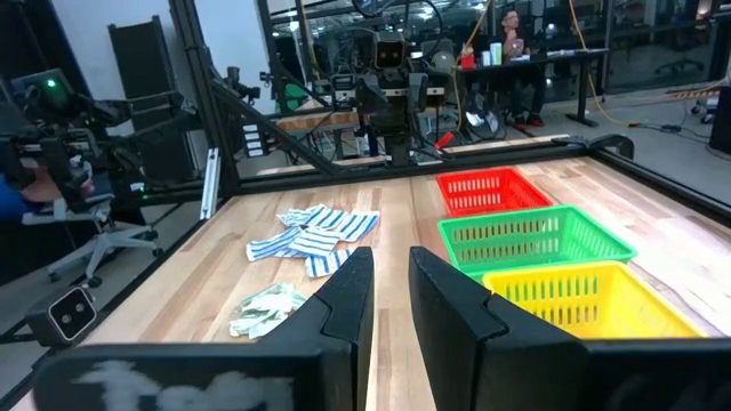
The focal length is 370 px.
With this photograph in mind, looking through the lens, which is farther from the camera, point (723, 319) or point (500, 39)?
point (500, 39)

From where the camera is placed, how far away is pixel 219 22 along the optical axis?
310.9 centimetres

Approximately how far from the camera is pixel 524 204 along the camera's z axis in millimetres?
491

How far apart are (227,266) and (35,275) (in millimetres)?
2884

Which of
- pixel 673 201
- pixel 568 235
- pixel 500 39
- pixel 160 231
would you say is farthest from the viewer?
pixel 500 39

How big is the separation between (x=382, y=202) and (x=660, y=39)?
5.511 meters

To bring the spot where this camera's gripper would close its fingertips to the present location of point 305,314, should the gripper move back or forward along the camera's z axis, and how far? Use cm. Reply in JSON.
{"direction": "back", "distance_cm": 4.3}

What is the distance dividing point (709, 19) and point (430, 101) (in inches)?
226.07

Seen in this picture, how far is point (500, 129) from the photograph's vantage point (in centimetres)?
390.1

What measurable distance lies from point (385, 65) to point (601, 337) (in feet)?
1.541

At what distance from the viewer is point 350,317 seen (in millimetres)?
65

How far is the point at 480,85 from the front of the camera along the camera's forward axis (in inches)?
154.50

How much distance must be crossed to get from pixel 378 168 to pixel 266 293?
42.9 centimetres

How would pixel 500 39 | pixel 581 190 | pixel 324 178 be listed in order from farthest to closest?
pixel 500 39
pixel 324 178
pixel 581 190

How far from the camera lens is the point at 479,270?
1.387 ft

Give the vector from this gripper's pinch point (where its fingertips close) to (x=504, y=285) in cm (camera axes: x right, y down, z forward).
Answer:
(10.5, 5.1, 19.7)

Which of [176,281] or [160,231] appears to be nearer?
[176,281]

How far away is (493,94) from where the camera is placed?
3979 mm

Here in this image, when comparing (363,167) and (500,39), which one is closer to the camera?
(363,167)

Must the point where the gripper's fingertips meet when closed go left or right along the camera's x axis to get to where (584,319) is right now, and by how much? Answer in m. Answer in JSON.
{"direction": "right", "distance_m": 0.174}

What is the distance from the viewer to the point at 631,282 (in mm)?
282

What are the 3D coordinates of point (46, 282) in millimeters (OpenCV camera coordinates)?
(-2056, 524, 2373)

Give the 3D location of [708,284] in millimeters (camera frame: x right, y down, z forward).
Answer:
(323, 78, 344)

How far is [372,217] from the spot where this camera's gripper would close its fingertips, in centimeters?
47.2

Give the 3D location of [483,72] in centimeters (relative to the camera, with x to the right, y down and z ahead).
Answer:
(122.0, -131.9, 377.3)

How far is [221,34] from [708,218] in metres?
3.467

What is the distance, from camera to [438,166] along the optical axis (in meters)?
0.743
